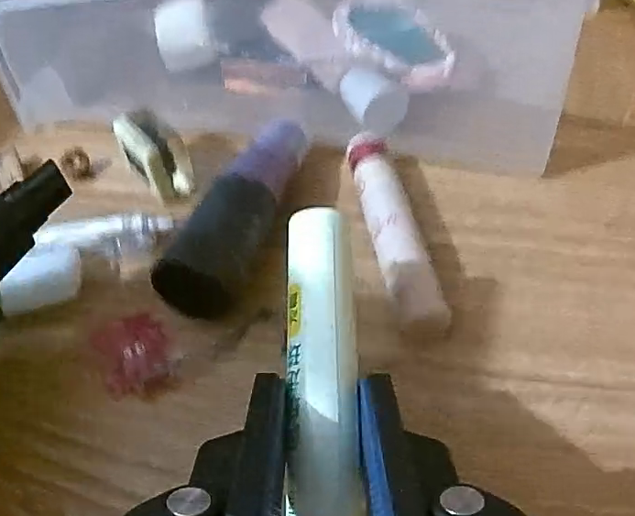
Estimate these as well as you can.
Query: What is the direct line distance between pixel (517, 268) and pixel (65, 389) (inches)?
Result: 5.9 in.
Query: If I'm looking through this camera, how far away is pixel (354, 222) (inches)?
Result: 7.8 in.
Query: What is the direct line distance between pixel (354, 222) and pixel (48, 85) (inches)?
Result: 6.5 in.
